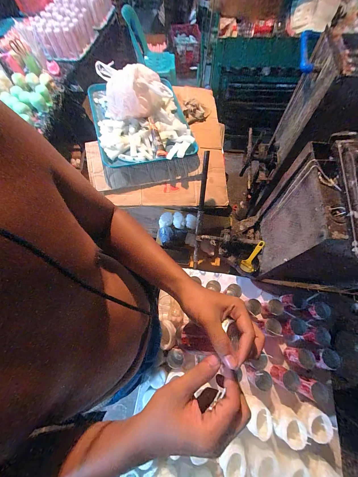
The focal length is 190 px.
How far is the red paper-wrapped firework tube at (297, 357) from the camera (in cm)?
61.7
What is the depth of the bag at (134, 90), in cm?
69.5
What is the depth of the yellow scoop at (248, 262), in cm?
71.7
